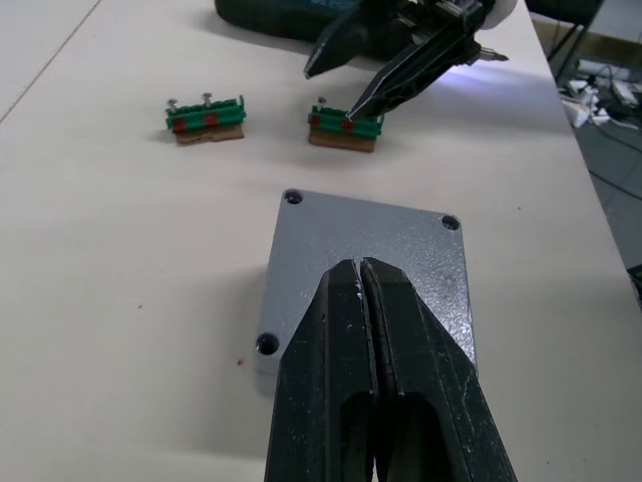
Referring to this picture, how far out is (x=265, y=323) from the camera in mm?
131

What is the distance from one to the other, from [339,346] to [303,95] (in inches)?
10.18

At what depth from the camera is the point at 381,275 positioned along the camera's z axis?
7.9 centimetres

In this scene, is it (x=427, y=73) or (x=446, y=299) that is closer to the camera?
(x=446, y=299)

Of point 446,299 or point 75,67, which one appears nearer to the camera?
point 446,299

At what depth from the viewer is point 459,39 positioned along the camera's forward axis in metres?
0.22

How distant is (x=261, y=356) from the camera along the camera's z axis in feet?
0.42

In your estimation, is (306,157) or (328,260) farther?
(306,157)

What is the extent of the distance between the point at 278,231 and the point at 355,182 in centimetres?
11.4

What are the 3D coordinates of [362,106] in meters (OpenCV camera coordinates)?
(0.025, -0.079, 0.235)

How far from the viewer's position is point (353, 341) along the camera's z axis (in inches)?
2.52

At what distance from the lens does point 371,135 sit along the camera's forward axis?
25.7 cm

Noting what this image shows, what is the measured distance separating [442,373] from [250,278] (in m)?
0.15

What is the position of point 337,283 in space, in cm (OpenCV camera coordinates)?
(0.3, 0.8, 7.7)

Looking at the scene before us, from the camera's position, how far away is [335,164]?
25.6 centimetres

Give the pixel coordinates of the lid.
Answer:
(373, 252)

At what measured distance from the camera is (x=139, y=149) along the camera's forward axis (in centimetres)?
24.4

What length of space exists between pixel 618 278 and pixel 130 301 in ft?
0.90
